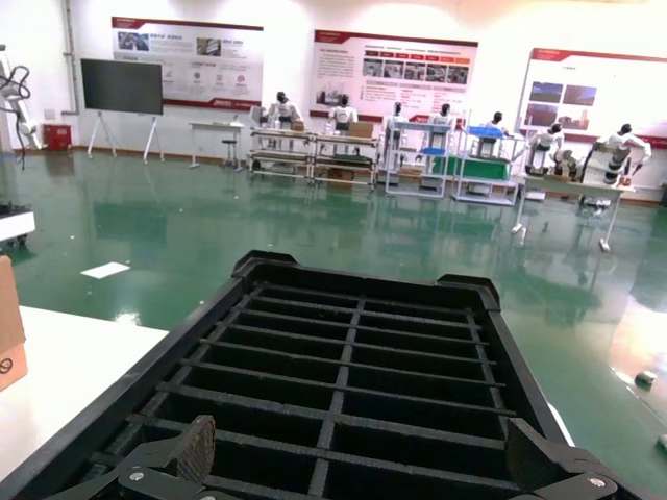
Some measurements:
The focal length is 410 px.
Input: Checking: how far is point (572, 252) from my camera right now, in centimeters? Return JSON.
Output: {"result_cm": 397.9}
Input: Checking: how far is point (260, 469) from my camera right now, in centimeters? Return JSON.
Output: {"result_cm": 29.3}
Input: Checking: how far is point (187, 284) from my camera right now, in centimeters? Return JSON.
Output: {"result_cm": 259.0}
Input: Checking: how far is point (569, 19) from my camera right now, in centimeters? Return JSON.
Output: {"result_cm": 537.4}
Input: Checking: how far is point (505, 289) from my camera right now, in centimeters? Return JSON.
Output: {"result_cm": 296.1}
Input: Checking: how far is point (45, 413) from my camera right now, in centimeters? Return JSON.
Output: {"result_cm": 47.8}
